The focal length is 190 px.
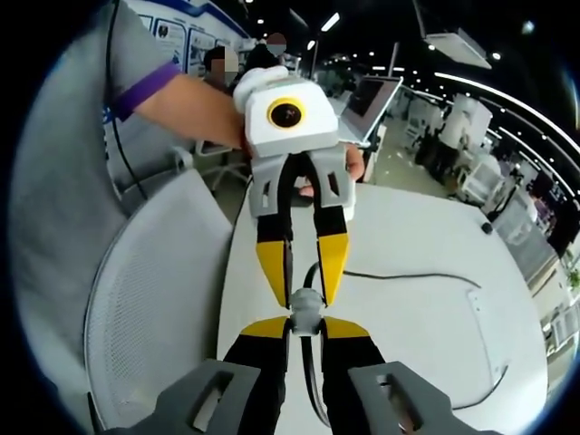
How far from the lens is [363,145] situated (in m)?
0.514

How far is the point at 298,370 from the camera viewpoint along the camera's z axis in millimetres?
220

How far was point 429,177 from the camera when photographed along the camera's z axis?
2.898 metres

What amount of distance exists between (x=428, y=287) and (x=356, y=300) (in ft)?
0.628

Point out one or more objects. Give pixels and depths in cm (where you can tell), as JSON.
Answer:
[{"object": "white mesh chair", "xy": [155, 300]}, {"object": "gland", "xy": [307, 314], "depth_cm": 10.5}]

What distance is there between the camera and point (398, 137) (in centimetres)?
385.0

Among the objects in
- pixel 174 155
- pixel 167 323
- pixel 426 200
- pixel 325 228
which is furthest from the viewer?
pixel 174 155

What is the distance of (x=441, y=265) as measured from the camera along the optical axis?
1.319 feet

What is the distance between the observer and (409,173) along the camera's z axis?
2771 mm

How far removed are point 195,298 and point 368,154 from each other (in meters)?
0.723

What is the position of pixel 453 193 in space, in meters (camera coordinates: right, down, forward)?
(2.478, -0.516, 2.318)

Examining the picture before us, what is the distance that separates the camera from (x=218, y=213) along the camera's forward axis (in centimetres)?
36.4

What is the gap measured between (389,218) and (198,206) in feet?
1.576

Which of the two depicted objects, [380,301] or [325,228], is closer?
[325,228]

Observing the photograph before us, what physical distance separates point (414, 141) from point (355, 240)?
442.8cm

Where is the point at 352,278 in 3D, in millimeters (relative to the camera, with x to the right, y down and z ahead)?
(102, 103, 352)

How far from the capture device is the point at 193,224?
0.979 ft

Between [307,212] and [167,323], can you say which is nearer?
[167,323]
